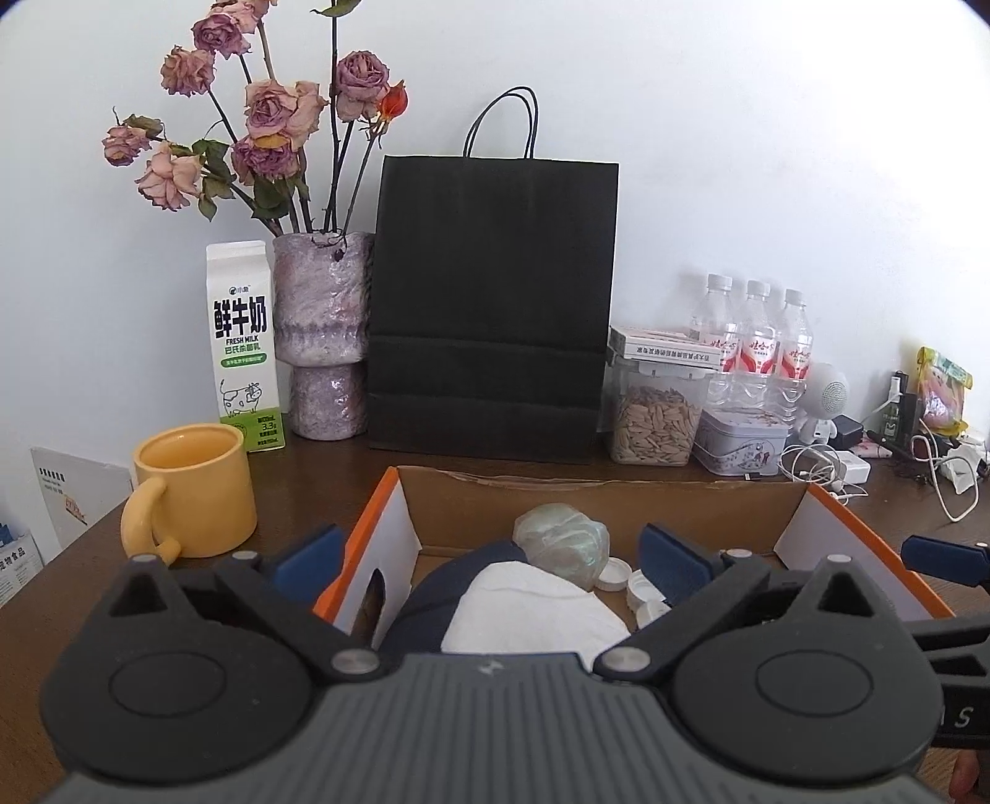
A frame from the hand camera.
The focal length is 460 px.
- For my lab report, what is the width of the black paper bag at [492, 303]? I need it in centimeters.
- 25.1 centimeters.
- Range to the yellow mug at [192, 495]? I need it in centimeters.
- 27.4 centimeters.
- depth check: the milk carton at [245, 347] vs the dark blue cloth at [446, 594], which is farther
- The milk carton.
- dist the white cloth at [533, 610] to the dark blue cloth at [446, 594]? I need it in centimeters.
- 5.1 centimeters.
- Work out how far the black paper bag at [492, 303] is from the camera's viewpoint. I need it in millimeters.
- 474 millimeters.
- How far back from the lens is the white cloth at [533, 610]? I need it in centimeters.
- 17.6 centimeters.
